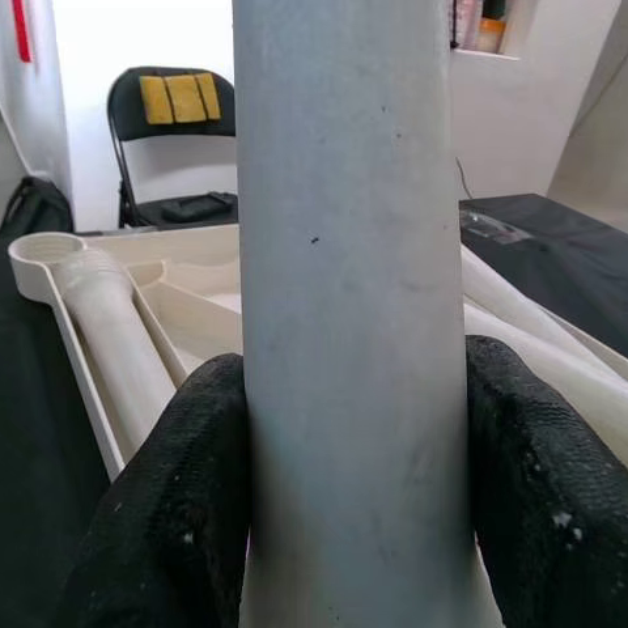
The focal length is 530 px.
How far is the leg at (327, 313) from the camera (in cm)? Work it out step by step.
Real size: about 3.3 cm
Edge pixels: (242, 315), (462, 312)
Size in the image = sqrt((462 - 242)^2 + (315 - 312)^2) = 220 px
Distance = focal length * real size / size in the image = 530 * 3.3 / 220 = 8.0 cm
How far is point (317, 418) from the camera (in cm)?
7.3
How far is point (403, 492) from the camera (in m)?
0.072
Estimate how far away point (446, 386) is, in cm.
7.5
